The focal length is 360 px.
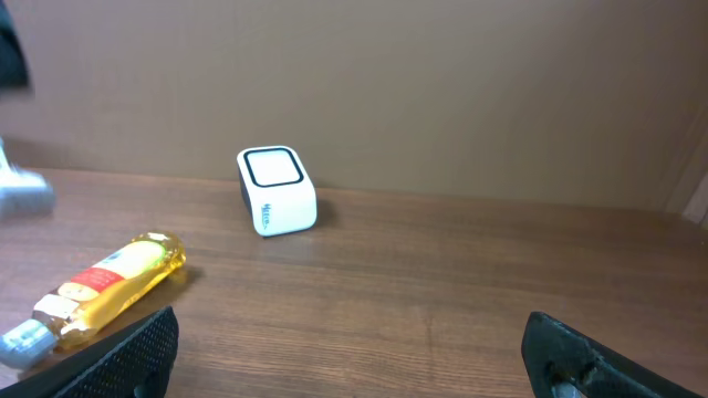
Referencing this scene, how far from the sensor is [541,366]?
86 millimetres

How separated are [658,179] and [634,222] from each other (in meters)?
0.08

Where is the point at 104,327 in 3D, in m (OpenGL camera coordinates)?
(-0.225, -0.119, -0.324)

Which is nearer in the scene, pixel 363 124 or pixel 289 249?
pixel 289 249

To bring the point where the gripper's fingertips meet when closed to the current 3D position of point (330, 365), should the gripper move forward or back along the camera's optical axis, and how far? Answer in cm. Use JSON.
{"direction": "forward", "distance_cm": 20.7}

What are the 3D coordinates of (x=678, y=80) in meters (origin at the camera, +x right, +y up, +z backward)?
(0.470, 0.168, -0.509)

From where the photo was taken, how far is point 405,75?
1.774ft

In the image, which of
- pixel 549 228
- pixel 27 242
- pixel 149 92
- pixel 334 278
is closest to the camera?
pixel 334 278

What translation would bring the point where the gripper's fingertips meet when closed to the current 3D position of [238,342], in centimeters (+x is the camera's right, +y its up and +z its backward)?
(-10.0, -9.4, -22.4)

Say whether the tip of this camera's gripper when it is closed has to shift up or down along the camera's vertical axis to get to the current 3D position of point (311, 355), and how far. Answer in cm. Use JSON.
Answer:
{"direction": "down", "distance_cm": 10.2}

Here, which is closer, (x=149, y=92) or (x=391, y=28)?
(x=391, y=28)

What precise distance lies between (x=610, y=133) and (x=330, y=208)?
45.1 cm

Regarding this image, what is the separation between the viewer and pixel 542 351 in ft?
0.28

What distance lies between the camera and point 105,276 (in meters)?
0.33

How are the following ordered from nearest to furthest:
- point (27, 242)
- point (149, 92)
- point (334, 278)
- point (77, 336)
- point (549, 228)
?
point (77, 336) < point (334, 278) < point (27, 242) < point (549, 228) < point (149, 92)

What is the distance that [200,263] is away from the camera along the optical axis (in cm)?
42.1

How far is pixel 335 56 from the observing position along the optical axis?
538mm

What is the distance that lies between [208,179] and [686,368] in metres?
0.67

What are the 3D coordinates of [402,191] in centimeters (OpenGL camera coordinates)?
(9.0, 1.0, -63.0)

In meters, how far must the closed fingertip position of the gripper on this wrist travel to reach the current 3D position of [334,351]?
0.24

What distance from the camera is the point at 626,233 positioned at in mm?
536

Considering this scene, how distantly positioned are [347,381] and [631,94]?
0.56 meters

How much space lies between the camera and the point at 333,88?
0.56 meters

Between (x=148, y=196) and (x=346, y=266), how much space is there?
0.36 m

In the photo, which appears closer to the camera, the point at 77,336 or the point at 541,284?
the point at 77,336

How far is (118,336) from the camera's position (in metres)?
0.07
